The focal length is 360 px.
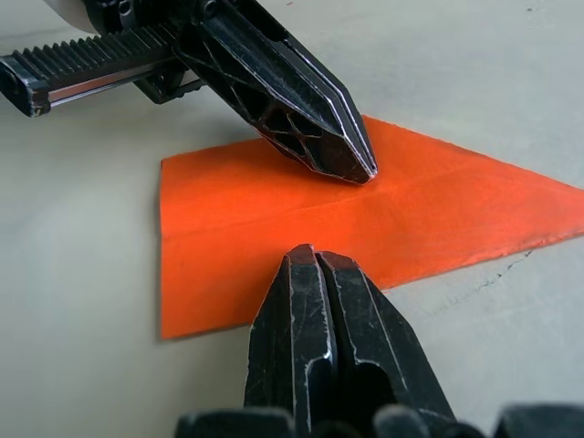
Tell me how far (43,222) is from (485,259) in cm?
14.2

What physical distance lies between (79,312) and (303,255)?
68mm

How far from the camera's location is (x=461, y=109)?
14.1 cm

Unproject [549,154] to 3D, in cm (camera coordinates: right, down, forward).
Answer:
(9.1, -2.2, 12.2)

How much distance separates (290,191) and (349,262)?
0.148 ft

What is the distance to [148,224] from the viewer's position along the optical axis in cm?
11.8

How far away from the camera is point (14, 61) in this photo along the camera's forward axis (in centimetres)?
8.9

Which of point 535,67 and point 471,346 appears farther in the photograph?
point 535,67

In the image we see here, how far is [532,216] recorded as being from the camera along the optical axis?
0.107 m

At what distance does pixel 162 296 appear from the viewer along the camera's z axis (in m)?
0.102

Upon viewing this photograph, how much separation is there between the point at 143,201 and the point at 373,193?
79mm

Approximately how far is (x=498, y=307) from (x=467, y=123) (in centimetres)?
7.3

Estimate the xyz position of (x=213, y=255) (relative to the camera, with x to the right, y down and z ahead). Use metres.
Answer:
(-0.023, 0.012, 0.108)

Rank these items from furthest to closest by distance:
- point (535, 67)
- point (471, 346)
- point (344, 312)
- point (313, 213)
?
point (535, 67), point (313, 213), point (471, 346), point (344, 312)

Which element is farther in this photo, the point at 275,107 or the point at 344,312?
the point at 275,107

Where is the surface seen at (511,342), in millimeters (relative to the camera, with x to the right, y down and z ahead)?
(57, 33, 91)

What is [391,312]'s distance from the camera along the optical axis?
0.069 meters

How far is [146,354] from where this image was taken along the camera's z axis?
0.094 m

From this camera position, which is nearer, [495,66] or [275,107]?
[275,107]

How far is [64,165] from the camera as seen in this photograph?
13.2 cm

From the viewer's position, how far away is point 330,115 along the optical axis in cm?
10.4

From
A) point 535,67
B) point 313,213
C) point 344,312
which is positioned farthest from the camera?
point 535,67

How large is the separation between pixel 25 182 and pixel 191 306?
0.084 metres
